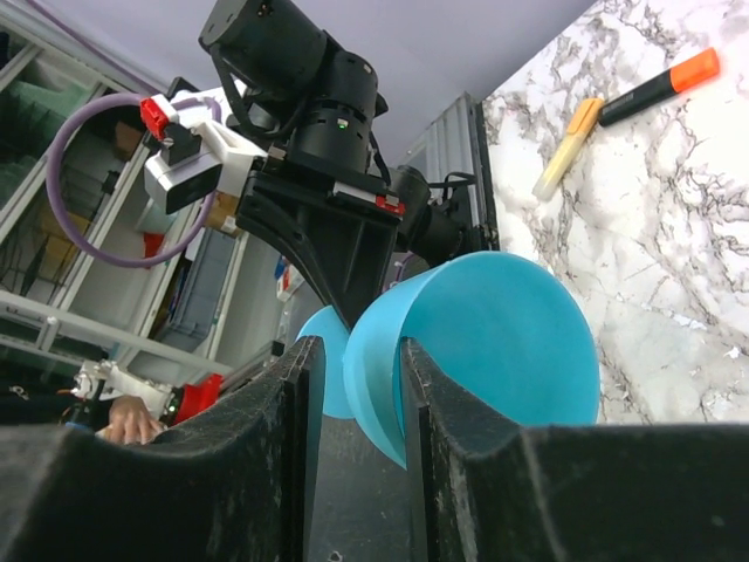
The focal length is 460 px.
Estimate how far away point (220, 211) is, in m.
2.480
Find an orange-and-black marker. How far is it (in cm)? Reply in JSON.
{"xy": [700, 67], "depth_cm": 39.6}
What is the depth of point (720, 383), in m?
0.304
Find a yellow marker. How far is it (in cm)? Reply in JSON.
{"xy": [586, 116], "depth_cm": 48.3}
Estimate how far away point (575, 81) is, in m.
0.543
